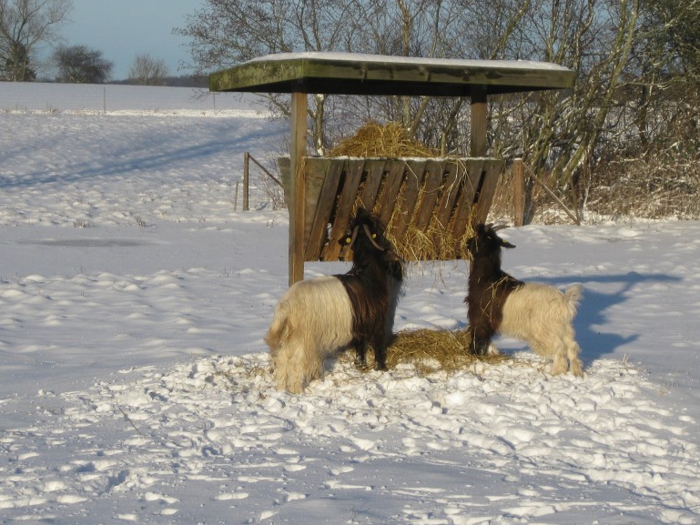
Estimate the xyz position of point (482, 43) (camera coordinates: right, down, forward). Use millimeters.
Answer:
(3259, -5377, 22719)

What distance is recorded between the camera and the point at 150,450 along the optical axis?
224 inches

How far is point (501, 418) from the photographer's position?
20.9ft

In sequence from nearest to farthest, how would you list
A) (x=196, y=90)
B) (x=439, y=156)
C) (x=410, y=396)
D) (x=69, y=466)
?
1. (x=69, y=466)
2. (x=410, y=396)
3. (x=439, y=156)
4. (x=196, y=90)

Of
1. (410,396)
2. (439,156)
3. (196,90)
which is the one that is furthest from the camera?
(196,90)

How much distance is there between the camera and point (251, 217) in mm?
22255

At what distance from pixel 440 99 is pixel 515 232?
5.92 m

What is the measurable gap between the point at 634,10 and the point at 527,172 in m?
4.30

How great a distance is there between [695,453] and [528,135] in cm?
1796

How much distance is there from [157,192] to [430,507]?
22040mm

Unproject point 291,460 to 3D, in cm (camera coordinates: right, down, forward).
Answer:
(-35, 118, 553)

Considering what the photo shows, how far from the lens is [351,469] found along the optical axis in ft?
17.7

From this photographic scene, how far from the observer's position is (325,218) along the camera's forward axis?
7.68 m

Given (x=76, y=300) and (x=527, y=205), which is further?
(x=527, y=205)

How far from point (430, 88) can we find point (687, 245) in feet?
30.1

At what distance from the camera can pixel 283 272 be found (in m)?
13.8

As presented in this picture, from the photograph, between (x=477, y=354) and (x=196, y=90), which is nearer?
(x=477, y=354)

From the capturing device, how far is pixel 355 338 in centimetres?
717

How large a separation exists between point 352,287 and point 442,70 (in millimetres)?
1873

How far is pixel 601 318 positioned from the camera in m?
10.5

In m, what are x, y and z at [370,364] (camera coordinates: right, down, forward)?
(0.17, 0.86, 7.80)

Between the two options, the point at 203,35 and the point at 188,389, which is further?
the point at 203,35

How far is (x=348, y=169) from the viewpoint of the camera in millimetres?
7485
